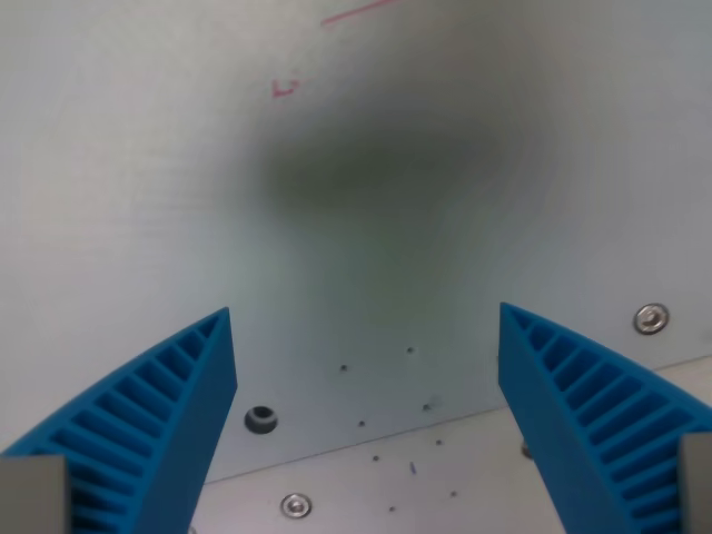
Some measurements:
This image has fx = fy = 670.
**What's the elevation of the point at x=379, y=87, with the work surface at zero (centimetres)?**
0.0

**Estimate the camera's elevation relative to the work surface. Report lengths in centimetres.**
31.3

